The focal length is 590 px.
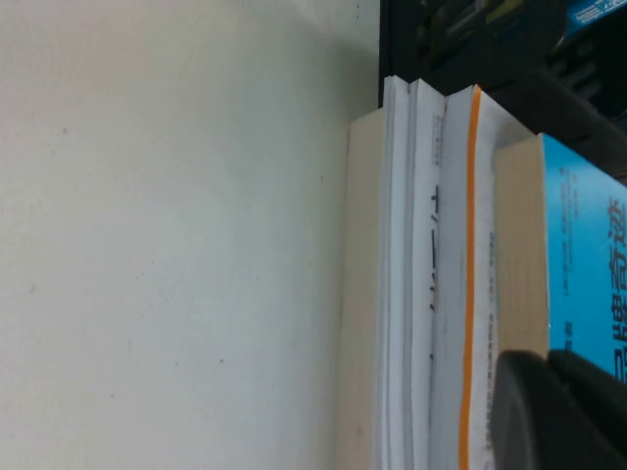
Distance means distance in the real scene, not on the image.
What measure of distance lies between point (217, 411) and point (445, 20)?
0.233 meters

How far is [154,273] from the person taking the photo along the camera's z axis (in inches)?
9.51

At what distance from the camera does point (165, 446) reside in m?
0.231

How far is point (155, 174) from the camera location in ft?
0.821

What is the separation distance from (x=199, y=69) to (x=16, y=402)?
0.533 feet

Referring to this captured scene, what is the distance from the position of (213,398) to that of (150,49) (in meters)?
0.152

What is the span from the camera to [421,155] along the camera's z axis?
0.282 m

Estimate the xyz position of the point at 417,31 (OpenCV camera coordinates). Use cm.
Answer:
(6.1, -12.2, 33.7)

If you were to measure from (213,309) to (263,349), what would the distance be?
0.030 meters

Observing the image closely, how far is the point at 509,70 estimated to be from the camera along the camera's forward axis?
0.280 metres

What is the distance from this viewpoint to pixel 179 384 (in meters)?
0.241

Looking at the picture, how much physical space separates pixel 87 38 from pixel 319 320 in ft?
0.527

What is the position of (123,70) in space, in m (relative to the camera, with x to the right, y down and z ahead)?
(-0.077, -0.074, 0.249)

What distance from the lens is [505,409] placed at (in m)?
0.107

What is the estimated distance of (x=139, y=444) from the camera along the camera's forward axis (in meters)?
0.224

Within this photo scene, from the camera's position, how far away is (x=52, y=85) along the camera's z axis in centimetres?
22.5

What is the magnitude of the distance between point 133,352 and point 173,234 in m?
0.052

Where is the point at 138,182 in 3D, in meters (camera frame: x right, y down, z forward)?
(-0.070, -0.027, 0.244)
